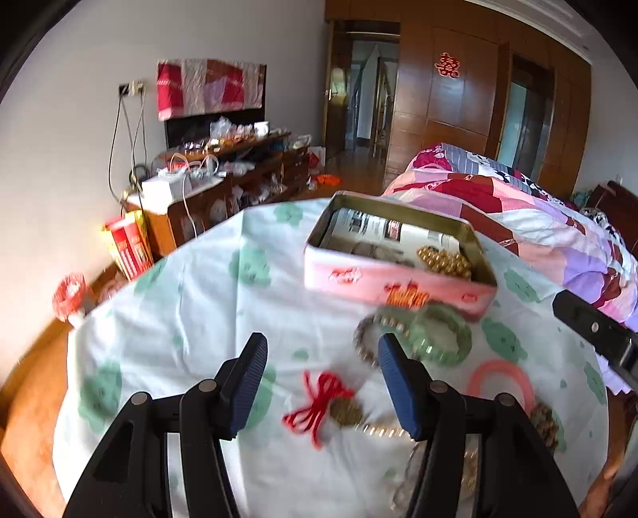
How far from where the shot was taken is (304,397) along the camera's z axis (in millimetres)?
157

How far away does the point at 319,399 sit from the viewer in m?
0.150

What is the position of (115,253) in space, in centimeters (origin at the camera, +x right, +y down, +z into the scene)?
(-103.8, -10.8, 90.7)

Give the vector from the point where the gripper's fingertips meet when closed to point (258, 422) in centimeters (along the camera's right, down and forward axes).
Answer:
(-4.1, 6.3, 0.7)

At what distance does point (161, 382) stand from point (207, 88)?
1558 mm

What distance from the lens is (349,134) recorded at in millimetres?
3582

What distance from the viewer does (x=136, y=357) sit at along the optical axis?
0.151m

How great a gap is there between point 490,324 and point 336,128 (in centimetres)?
353.7

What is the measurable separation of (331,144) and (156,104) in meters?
2.561

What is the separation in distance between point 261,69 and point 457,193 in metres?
1.659

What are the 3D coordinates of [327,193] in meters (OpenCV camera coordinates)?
(0.058, -0.715, 2.063)

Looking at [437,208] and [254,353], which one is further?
[437,208]

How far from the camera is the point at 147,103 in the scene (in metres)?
0.820

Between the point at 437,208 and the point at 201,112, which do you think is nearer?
the point at 437,208

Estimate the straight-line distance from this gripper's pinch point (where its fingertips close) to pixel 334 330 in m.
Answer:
0.079

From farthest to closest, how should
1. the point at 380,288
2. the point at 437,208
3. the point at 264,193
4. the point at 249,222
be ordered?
1. the point at 264,193
2. the point at 437,208
3. the point at 249,222
4. the point at 380,288

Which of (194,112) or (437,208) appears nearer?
(437,208)

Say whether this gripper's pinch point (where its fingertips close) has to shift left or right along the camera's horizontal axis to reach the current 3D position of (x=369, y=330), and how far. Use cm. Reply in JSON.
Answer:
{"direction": "right", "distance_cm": 4.2}

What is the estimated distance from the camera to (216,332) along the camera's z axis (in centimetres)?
19.1

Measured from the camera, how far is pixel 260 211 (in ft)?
1.141

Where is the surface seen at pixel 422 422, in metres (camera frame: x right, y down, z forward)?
(0.031, 0.045, 0.061)

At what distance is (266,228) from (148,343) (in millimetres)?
208

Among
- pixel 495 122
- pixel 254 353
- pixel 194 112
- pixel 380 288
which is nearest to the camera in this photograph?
pixel 254 353

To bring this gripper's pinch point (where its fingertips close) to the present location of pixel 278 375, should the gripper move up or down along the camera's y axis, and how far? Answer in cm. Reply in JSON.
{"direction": "down", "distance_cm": 3.9}

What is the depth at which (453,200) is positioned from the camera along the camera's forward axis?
555 mm

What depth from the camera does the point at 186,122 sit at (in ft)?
3.422

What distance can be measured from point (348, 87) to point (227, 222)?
3.885 metres
